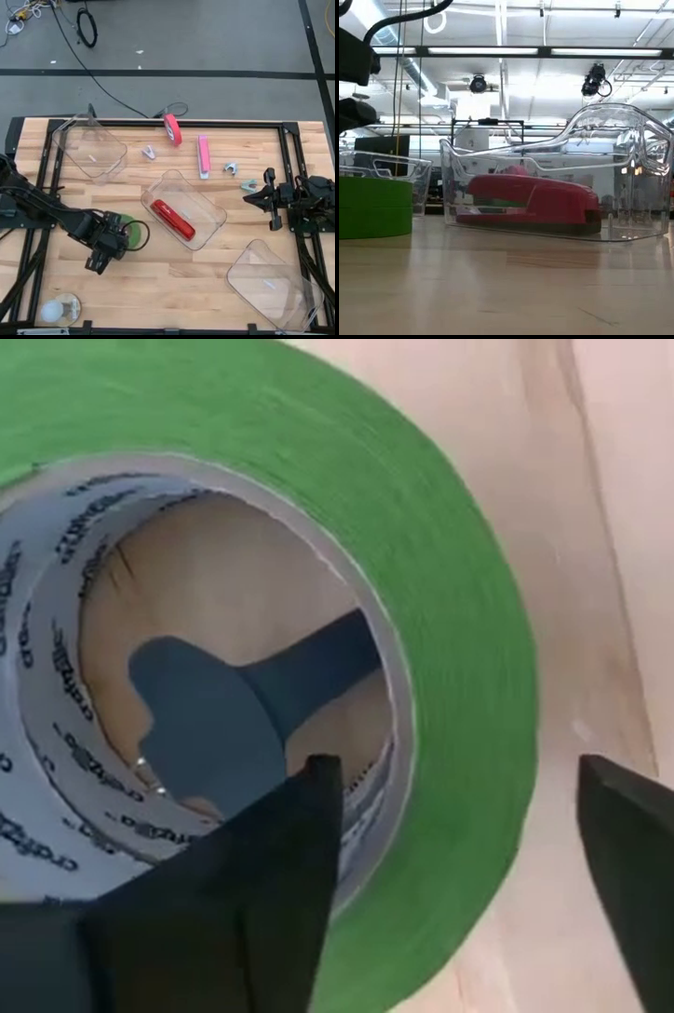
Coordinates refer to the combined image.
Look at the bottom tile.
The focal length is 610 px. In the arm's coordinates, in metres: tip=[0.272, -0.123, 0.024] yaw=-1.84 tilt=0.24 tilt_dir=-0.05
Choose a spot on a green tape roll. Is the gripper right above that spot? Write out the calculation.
Green tape roll: at (161, 647)
Going straight down, the gripper lands at: (465, 787)
Offset right in the picture ~ -0.049 m
Offset up in the picture ~ 0.027 m
Picture right, in the arm's axes = (cos(yaw), sin(yaw)) = (cos(-1.84), sin(-1.84)) = (-0.266, -0.964)
Picture up, in the arm's axes = (-sin(yaw), cos(yaw)) = (0.964, -0.266)
Move = offset right * picture right + offset up * picture up = -0.049 * (-0.266, -0.964) + 0.027 * (0.964, -0.266) = (0.039, 0.040) m
New position = tip + move = (0.272, -0.123) + (0.039, 0.040) = (0.311, -0.083) m
Distance to move = sqrt(0.039**2 + 0.040**2) = 0.056 m
Lined up (within 0.02 m)? 0.056 >= 0.02, so no
